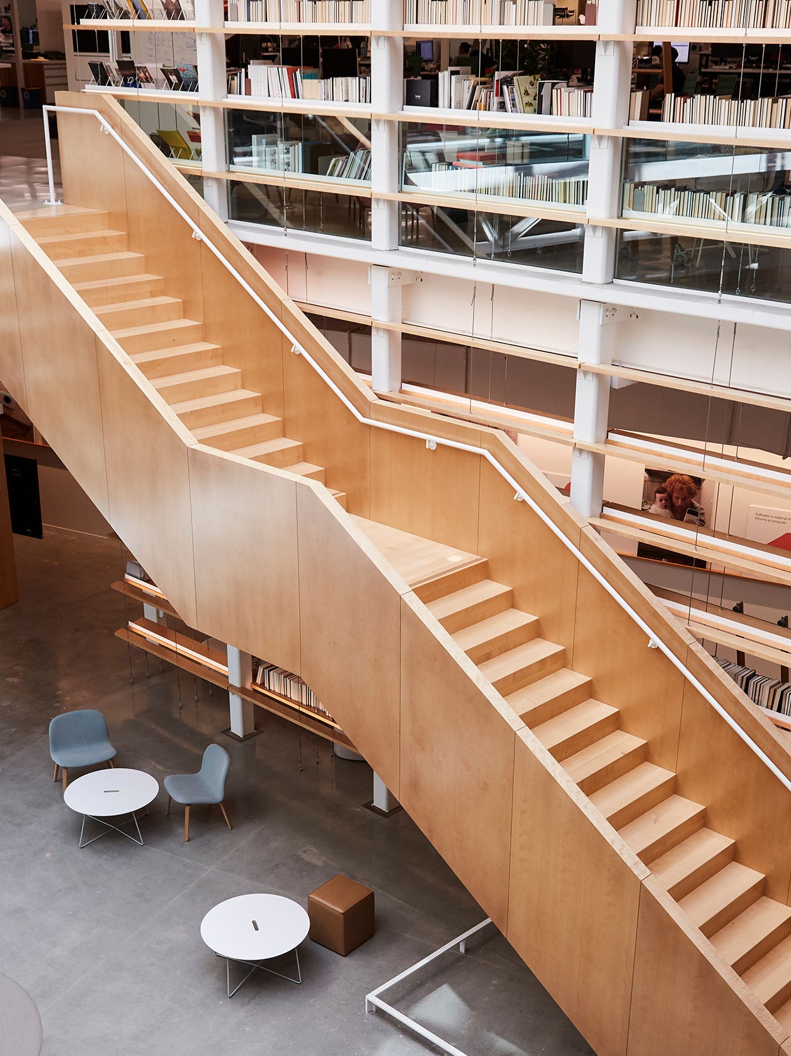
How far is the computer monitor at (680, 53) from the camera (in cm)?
767.2
